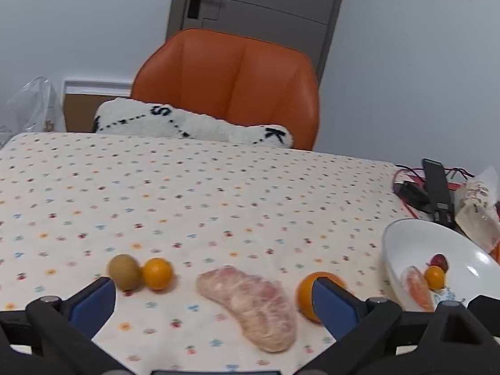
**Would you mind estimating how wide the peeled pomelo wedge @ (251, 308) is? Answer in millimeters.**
That'd be about 41 millimeters.

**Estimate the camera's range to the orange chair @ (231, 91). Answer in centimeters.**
It's roughly 83.7 centimeters from the lens.

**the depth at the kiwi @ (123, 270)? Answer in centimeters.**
Its depth is about 24.0 centimeters.

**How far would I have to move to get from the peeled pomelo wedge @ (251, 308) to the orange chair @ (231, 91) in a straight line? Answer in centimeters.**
They're about 70.5 centimeters apart.

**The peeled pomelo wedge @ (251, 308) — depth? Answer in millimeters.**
The depth is 235 millimeters.

